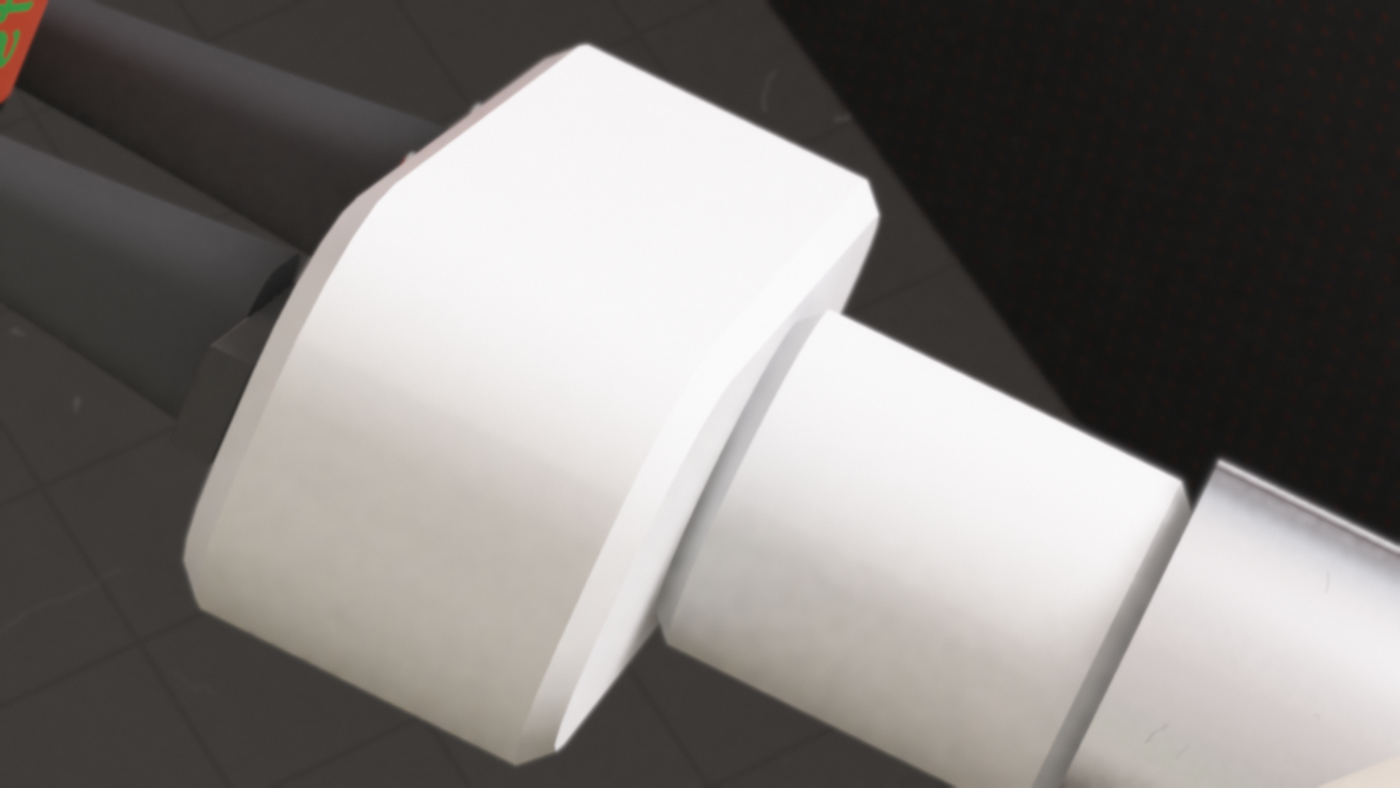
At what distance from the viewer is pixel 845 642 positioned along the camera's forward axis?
678 millimetres

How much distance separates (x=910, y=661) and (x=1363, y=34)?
756 mm

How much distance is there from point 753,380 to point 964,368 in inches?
18.32

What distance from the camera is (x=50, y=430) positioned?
1112mm

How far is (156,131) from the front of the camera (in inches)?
28.98

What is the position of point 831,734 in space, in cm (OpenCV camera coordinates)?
(2.5, 6.6, 109.0)

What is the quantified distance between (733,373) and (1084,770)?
2.64 inches

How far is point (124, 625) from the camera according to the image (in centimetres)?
108.9

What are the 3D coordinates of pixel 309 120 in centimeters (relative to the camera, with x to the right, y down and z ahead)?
(-5.1, -3.5, 73.3)

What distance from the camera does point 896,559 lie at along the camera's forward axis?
26.55 inches

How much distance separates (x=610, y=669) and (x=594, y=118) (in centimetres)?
7.7

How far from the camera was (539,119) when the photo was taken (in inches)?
27.56

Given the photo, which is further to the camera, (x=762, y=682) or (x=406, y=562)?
(x=762, y=682)

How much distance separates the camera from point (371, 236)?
0.64m

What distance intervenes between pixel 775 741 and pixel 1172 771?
0.42 metres

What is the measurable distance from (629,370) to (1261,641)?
8.7 centimetres

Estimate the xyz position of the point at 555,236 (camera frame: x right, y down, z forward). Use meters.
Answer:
(-0.017, -0.018, 0.657)

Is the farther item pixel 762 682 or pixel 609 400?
pixel 762 682

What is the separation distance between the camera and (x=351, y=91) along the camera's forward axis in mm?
1163

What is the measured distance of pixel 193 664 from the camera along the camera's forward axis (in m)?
1.09
